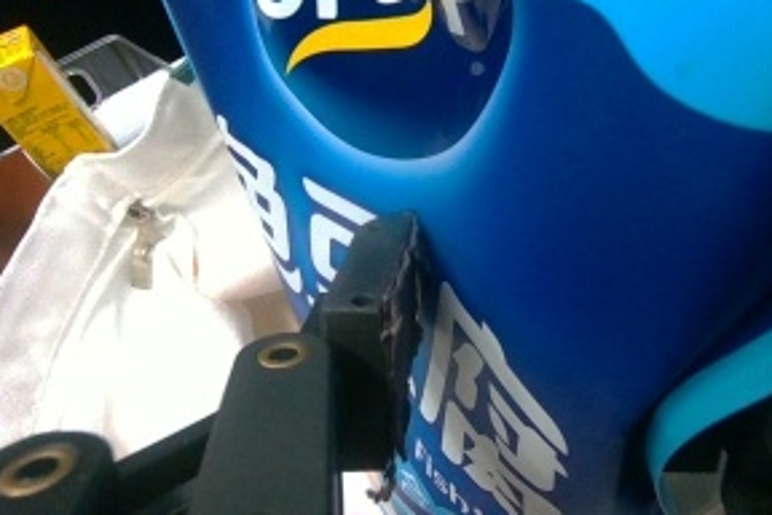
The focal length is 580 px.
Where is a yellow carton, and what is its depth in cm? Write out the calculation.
Location: (17, 81)
Endpoints: (3, 125), (66, 78)
Apparent size = √((66 - 3)² + (125 - 78)²) = 79 px
True size ≈ 4.6 cm
Depth = focal length · true size / apparent size = 580 · 4.6 / 79 = 33.8 cm
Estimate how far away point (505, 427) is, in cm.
9.0
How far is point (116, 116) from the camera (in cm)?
45.7
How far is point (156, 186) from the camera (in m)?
0.231
